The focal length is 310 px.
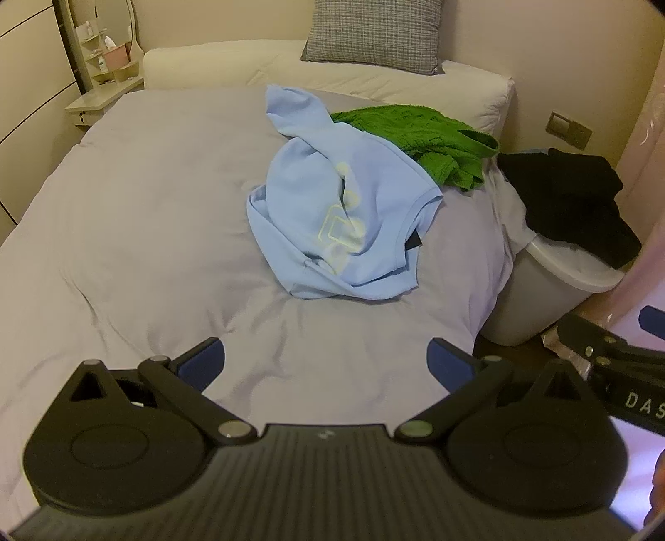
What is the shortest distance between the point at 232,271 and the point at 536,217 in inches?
26.62

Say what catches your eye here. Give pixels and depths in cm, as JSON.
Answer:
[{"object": "grey duvet", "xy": [125, 229], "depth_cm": 57.4}]

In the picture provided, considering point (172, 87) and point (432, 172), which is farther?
point (172, 87)

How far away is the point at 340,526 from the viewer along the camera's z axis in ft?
0.116

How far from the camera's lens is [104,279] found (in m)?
0.519

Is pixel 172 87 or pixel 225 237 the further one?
pixel 172 87

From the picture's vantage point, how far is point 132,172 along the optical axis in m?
0.668

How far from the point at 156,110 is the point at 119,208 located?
0.474m

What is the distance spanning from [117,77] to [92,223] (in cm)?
120.3

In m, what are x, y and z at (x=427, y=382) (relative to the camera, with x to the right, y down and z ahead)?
(0.137, 0.162, 0.397)

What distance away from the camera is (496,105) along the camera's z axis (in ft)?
2.291

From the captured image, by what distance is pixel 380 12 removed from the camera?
2.011 ft

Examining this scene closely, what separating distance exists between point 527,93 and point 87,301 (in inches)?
51.98

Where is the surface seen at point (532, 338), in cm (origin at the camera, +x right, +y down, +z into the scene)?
(77.5, 27.3, 96.7)

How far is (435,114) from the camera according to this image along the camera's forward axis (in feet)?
2.153

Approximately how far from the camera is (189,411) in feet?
0.212

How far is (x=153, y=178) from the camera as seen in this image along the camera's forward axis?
2.141 feet

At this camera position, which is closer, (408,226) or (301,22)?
(408,226)
